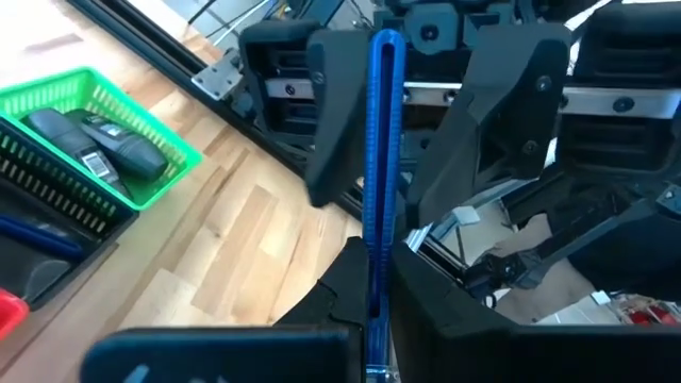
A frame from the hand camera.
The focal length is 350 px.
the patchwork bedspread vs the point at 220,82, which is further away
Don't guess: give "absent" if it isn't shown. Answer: absent
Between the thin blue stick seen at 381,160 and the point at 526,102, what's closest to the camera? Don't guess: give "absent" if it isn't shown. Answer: The thin blue stick seen at 381,160
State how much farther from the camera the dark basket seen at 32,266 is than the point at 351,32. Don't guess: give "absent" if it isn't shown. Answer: About 143 mm
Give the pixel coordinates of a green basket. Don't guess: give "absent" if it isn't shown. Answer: 185,161
